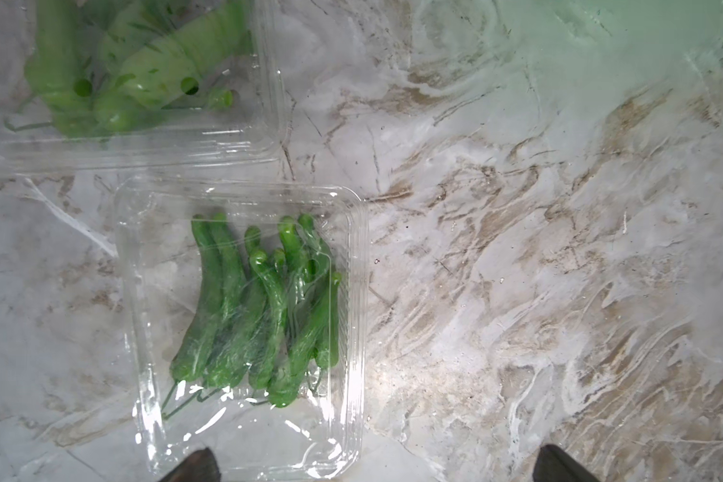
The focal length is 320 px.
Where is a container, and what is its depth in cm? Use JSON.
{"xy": [302, 440], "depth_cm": 27.1}
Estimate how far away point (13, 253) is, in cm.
21.9
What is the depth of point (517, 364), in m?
0.279
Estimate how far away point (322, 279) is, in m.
0.222
